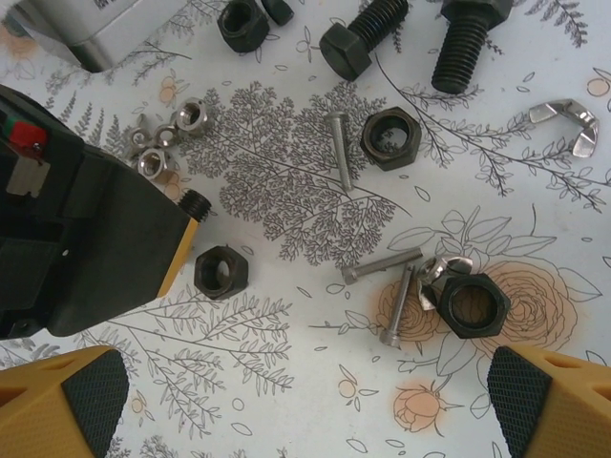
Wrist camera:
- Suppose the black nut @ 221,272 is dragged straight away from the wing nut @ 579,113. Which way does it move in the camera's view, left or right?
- left
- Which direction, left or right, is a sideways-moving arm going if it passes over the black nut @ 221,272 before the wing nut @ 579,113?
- right
